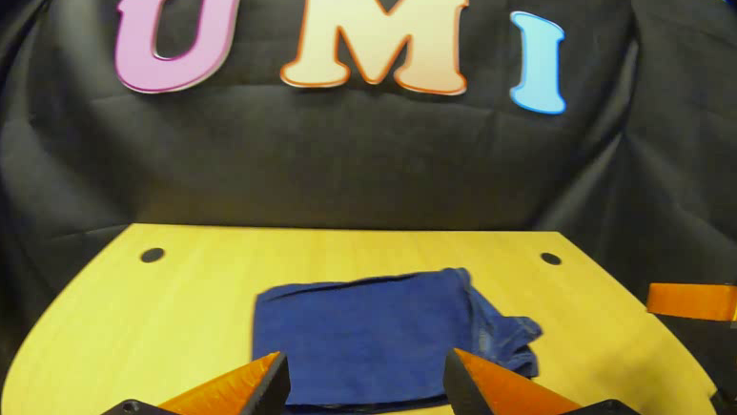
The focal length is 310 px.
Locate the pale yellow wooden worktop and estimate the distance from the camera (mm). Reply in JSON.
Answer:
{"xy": [144, 321], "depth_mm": 295}

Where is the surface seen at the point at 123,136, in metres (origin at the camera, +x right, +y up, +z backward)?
(-0.524, 0.186, -0.483)

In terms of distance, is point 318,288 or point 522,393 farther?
point 318,288

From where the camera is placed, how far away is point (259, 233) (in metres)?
0.577

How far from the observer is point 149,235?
519mm

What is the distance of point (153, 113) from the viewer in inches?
18.64

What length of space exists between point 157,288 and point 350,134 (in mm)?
452

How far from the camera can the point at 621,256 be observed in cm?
63.2

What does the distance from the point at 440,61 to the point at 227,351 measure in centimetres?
61.9

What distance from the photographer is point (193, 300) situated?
35.6cm

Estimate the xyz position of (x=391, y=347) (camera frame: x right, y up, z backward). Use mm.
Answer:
(23, -160, -276)

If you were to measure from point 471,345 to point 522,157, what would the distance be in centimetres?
51.4

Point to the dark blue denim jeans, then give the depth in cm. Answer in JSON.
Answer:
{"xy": [372, 337], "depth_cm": 29.2}

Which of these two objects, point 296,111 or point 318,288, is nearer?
point 318,288

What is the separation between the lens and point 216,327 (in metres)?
0.313

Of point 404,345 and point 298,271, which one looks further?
point 298,271

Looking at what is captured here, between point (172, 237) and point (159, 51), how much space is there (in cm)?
42.0

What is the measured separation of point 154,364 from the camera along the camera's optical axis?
9.21 inches

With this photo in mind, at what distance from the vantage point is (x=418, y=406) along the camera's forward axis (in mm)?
233
